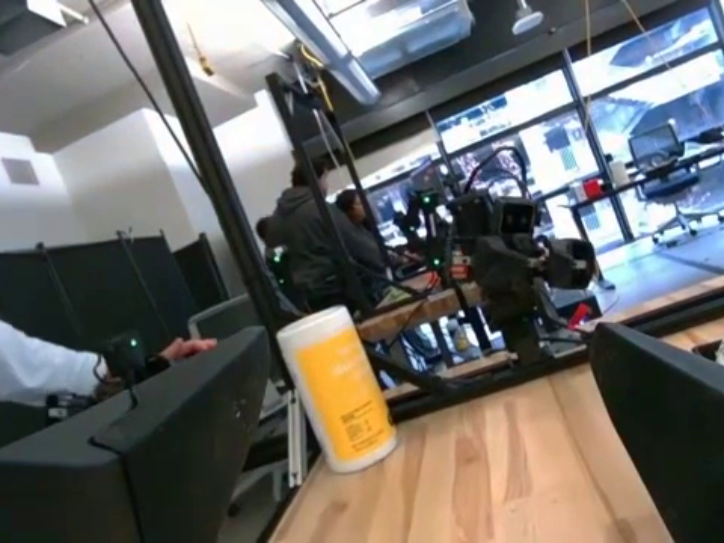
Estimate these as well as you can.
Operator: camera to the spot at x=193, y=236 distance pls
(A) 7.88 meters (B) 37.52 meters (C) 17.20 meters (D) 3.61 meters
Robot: D
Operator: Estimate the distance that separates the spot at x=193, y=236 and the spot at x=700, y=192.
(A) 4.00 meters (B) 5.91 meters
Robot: A
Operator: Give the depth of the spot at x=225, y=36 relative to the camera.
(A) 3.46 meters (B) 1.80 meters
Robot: A
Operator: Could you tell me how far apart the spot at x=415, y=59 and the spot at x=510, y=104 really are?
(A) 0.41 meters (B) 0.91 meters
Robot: B
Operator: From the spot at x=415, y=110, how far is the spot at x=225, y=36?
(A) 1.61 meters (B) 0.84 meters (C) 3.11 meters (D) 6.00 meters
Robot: A
